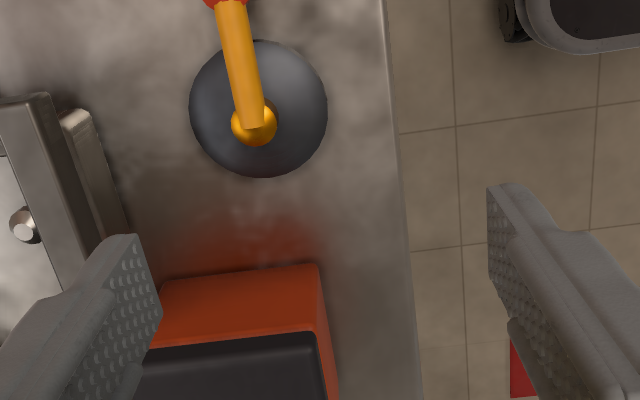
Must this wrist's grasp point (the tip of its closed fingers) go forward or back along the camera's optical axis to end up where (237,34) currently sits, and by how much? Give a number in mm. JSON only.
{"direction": "forward", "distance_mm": 146}

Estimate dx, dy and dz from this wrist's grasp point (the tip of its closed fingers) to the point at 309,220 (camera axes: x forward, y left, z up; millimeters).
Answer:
(242, 6, 0)

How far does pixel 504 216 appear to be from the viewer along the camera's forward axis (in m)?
0.128

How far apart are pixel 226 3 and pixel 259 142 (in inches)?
3.22

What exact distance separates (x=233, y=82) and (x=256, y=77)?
0.53 inches

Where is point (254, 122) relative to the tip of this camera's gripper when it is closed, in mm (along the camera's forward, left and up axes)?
(167, 37, 61)

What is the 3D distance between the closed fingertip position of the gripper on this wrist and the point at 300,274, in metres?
0.244

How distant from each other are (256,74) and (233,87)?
1.5cm

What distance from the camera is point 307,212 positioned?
0.392m

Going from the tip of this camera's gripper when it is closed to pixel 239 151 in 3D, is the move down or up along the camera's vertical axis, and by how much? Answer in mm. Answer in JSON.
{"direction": "up", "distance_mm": 47}

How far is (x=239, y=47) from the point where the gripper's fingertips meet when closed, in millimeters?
184

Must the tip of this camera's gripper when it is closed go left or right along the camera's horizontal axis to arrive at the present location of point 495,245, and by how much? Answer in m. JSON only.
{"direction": "right", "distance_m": 0.047}

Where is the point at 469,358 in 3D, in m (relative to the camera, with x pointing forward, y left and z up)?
(1.535, -0.423, -0.448)

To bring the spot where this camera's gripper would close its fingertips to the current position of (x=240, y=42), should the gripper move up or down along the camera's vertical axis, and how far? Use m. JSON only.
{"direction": "up", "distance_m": 0.102}

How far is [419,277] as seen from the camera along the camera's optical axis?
142.5 centimetres

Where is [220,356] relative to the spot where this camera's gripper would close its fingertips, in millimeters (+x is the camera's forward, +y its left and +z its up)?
(172, 58, -79)

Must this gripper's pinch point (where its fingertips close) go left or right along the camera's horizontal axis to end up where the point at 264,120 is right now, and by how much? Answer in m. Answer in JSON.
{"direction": "left", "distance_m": 0.032}

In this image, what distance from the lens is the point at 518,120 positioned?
4.088 ft

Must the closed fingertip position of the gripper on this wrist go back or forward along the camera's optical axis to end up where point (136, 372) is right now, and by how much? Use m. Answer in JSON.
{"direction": "back", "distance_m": 0.020}

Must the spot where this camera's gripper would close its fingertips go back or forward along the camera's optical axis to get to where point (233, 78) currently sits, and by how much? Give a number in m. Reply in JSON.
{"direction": "forward", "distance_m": 0.158}
